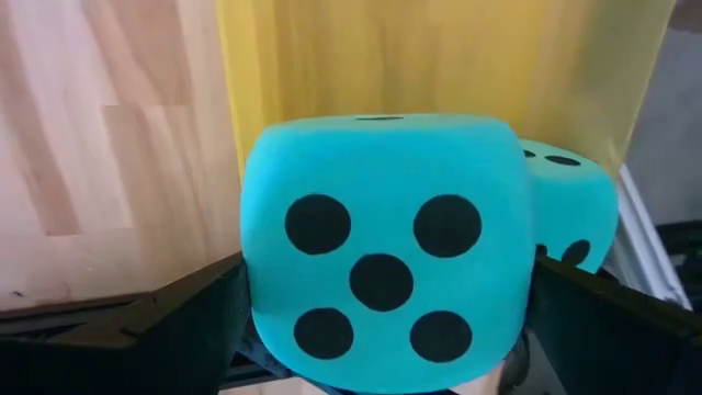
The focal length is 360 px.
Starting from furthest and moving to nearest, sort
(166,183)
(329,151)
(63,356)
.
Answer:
(166,183), (329,151), (63,356)

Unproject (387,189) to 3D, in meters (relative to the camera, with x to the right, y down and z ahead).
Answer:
(0.008, -0.003, 0.084)

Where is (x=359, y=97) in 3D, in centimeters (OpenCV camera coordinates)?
(0.3, -5.9, 20.2)

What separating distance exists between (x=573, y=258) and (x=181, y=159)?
208 millimetres

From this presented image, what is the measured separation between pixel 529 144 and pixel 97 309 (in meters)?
0.271

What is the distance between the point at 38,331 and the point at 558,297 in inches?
10.21

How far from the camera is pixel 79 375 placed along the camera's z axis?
1.81 inches

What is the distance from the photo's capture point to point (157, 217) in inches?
8.01

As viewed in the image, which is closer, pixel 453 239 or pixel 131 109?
pixel 453 239

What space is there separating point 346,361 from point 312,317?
1.5 cm

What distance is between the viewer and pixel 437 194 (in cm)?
8.4

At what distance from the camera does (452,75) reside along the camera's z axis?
0.686 ft

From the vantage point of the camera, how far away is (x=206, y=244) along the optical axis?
0.713ft

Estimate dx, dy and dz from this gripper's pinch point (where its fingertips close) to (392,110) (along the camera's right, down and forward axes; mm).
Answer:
(12, -72, 100)

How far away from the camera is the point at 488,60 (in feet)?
0.690

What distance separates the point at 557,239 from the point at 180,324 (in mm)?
160

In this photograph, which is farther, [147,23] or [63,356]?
[147,23]

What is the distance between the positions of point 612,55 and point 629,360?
182 millimetres

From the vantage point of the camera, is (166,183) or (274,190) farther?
(166,183)

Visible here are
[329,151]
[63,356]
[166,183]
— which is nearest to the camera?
[63,356]

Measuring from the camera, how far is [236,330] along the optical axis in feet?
0.303

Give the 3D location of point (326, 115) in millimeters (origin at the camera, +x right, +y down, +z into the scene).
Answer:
(-16, -48, 202)

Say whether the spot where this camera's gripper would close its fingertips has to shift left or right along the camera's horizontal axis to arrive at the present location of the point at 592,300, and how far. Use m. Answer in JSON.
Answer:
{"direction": "right", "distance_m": 0.041}

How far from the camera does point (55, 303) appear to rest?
20.9 cm

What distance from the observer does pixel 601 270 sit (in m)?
0.219

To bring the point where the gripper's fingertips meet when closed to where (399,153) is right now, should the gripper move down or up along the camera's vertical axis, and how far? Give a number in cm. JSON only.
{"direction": "up", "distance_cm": 3.0}

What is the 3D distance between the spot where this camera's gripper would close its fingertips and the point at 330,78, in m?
0.123
